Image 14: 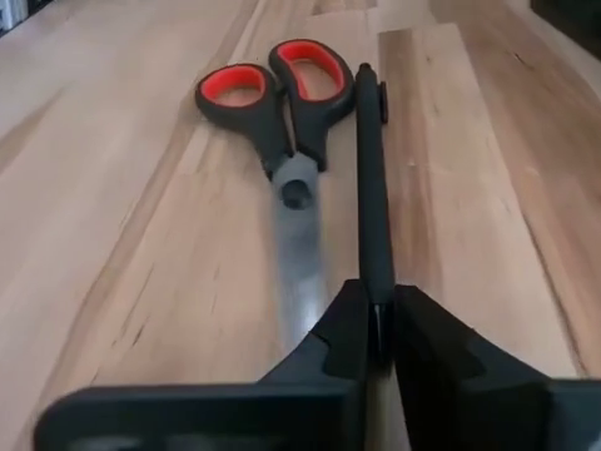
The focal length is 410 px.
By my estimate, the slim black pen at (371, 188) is 12.6 centimeters from the camera.
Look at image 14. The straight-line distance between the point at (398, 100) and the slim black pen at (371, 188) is 7.5 centimeters.
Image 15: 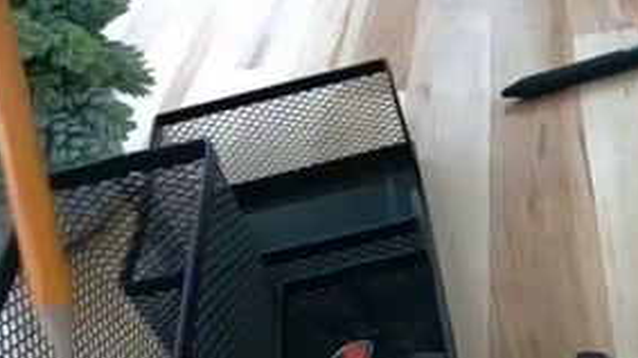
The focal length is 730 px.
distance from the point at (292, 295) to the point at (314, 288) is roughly 0.8 centimeters
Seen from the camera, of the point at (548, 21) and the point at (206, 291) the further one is the point at (548, 21).
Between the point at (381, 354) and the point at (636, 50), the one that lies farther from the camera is the point at (636, 50).
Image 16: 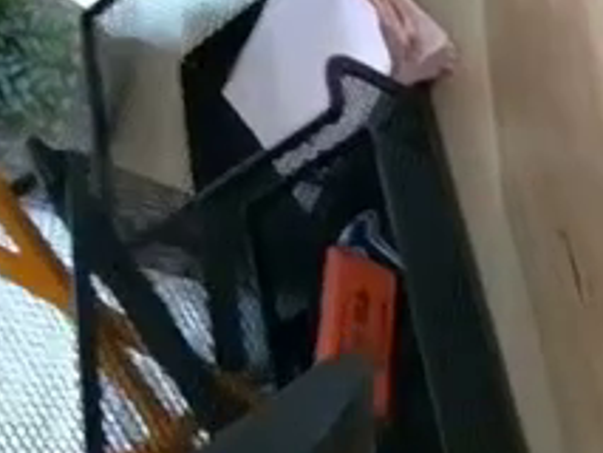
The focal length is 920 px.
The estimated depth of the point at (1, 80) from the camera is 36.1 centimeters.
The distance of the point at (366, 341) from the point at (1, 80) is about 18.2 centimeters.
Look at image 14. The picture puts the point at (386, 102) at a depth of 17.2 centimeters.
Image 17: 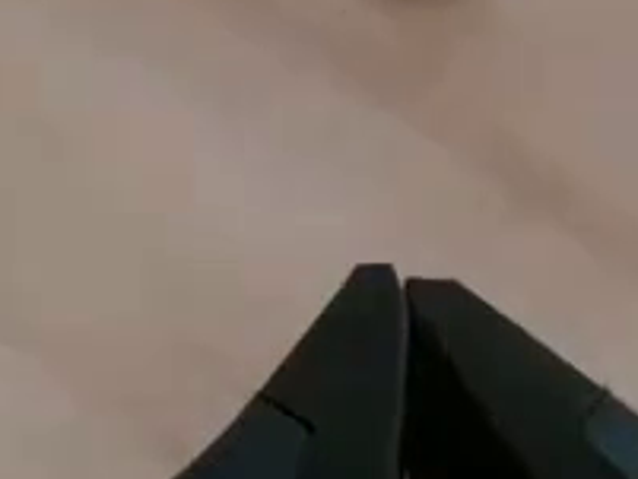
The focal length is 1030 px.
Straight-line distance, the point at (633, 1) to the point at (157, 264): 12.3 centimeters.
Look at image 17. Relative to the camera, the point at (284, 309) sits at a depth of 21.6 centimeters.
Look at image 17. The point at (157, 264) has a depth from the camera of 21.4 centimeters.
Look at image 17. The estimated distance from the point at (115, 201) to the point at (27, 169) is 2.0 centimeters.
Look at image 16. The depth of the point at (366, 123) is 26.4 centimeters.
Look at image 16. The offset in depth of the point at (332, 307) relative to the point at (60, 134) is -10.9 centimeters.
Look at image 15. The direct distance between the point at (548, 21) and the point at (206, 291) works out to 29.4 centimeters.
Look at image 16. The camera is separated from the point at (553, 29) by 27.4 centimeters.
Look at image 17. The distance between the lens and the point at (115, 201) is 21.5 centimeters.
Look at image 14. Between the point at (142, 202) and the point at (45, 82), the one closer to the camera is the point at (142, 202).
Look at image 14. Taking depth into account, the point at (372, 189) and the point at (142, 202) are 9.7 centimeters apart.
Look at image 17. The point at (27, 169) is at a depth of 21.4 centimeters.
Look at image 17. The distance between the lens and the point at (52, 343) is 21.0 centimeters.
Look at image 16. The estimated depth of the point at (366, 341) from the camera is 26.3 centimeters.
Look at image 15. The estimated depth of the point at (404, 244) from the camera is 24.5 centimeters.
